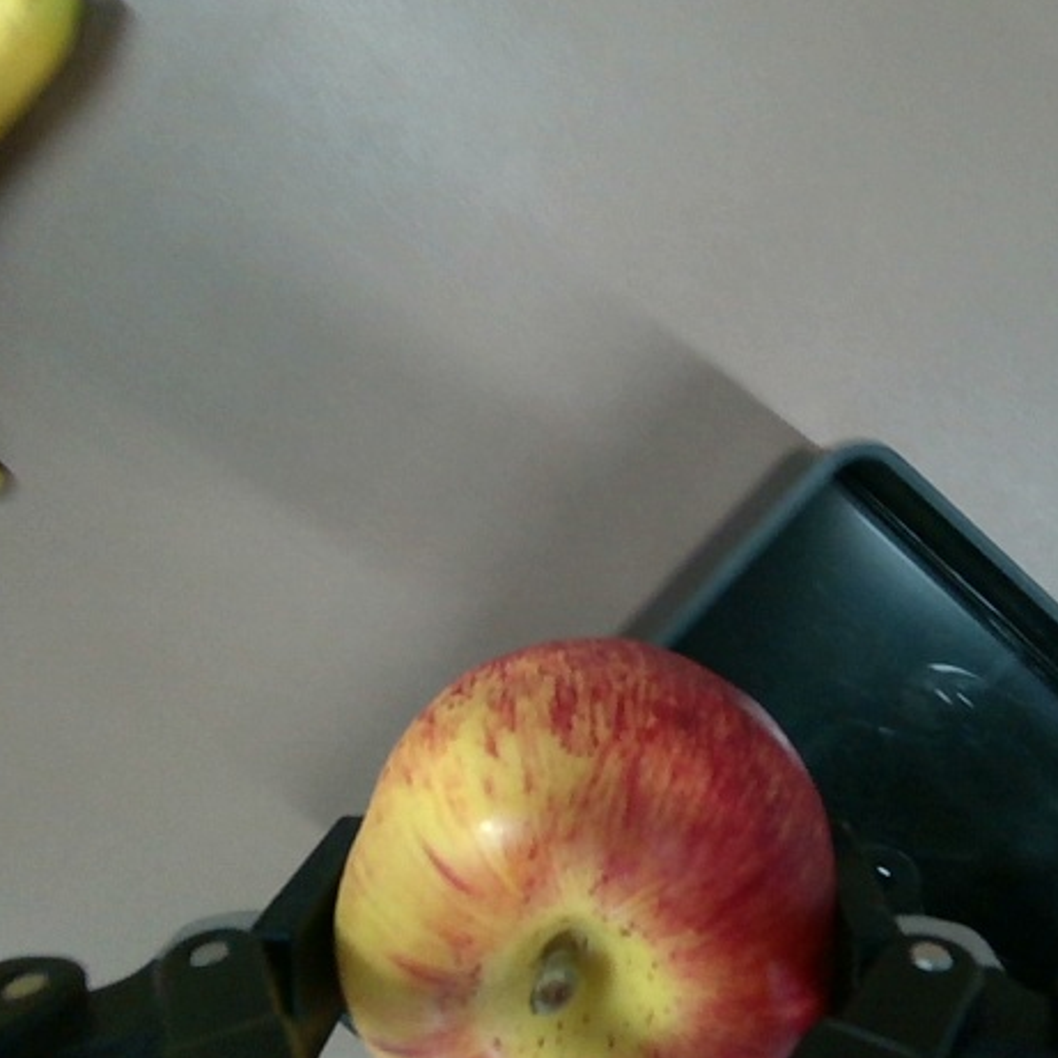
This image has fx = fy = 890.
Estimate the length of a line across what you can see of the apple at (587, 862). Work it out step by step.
Physical size ≈ 6.7 cm
Opposite edges: (347, 862), (834, 862)
Size in the image = 834 − 347 = 487 px
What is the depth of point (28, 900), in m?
0.386
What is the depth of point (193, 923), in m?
0.385
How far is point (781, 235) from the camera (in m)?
0.319
